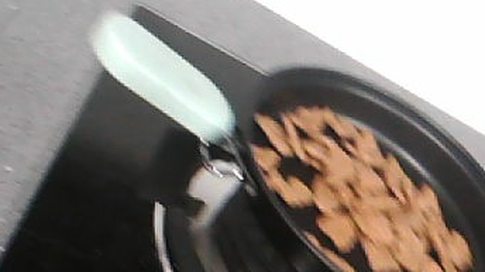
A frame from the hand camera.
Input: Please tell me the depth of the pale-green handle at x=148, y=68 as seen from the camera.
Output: 10.2 inches.
